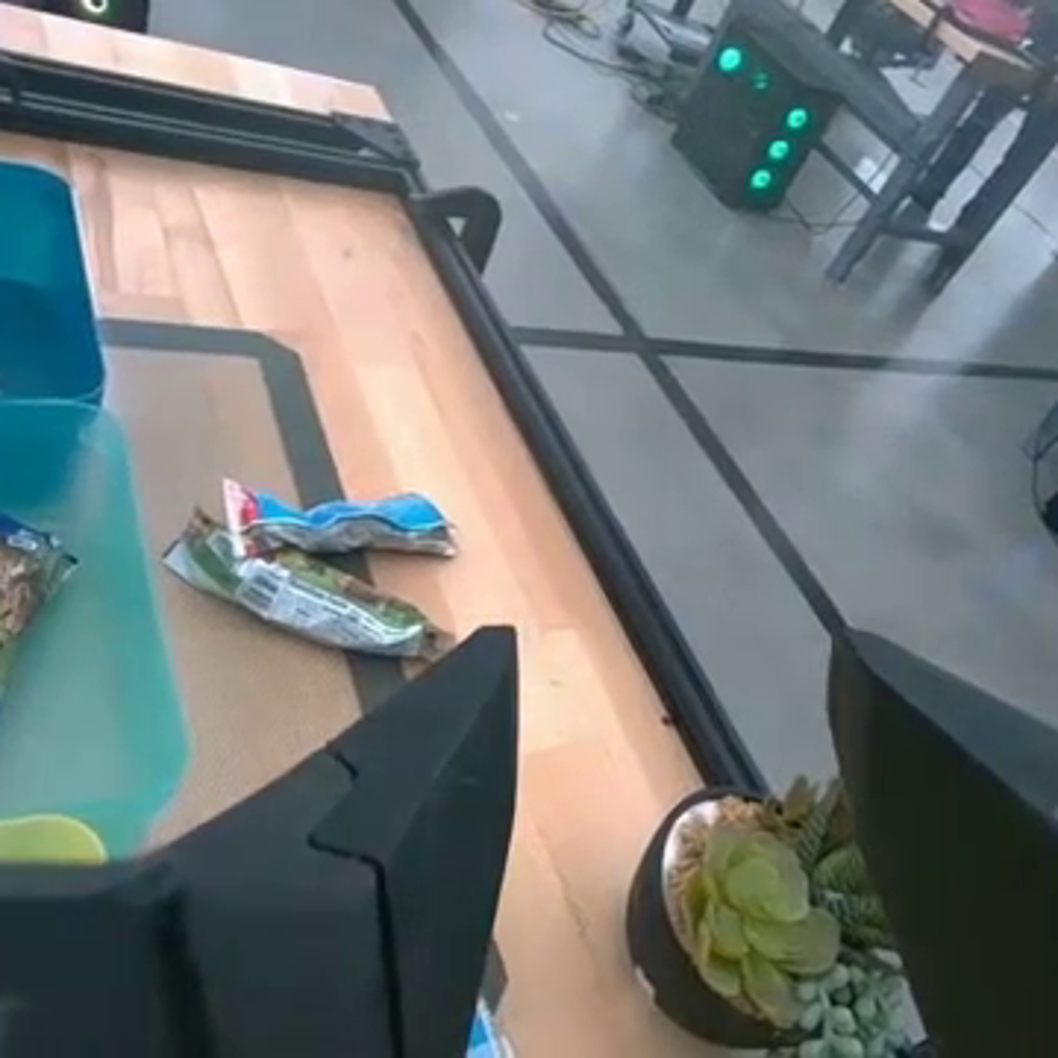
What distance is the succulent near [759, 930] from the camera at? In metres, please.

About 0.347 metres from the camera.

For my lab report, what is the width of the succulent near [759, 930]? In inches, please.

2.5 inches wide.

